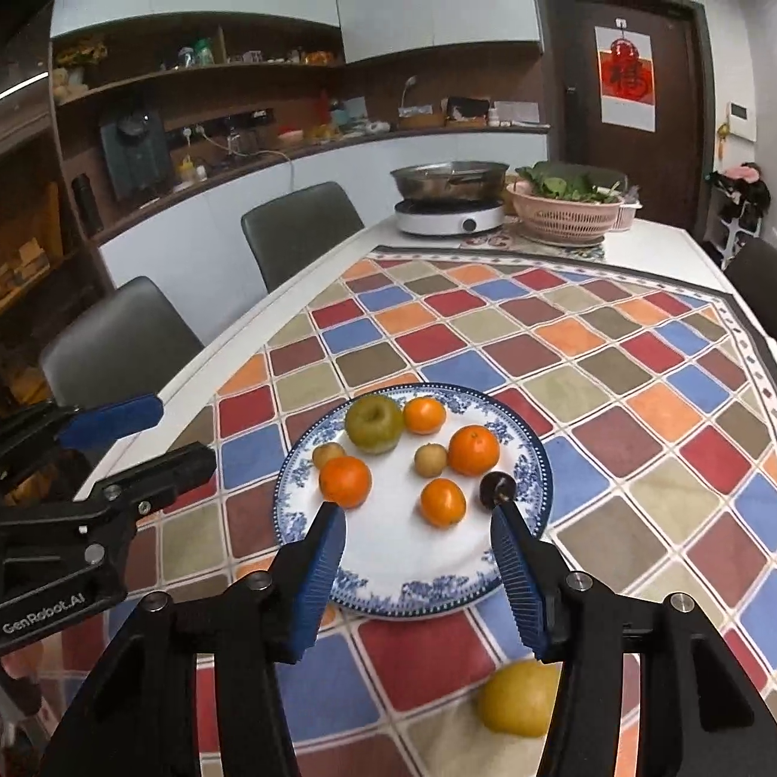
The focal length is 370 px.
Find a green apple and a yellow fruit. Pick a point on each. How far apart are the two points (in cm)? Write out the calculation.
Green apple: pixel (374, 425), depth: about 28.4 cm
Yellow fruit: pixel (517, 706), depth: about 13.0 cm
Gap in the image plane: about 15.4 cm
Depth gap = 28.4 - 13.0 = 15.4 cm
Total distance = sqrt(gap in the image plane^2 + depth gap^2) = sqrt(15.4^2 + 15.4^2) = 21.8 cm
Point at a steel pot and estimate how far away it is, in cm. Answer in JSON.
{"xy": [449, 192], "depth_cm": 63.7}
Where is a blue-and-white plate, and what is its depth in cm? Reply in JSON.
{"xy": [413, 580], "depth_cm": 22.2}
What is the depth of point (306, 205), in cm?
83.0
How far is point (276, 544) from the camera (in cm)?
25.7
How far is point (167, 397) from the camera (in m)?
0.42
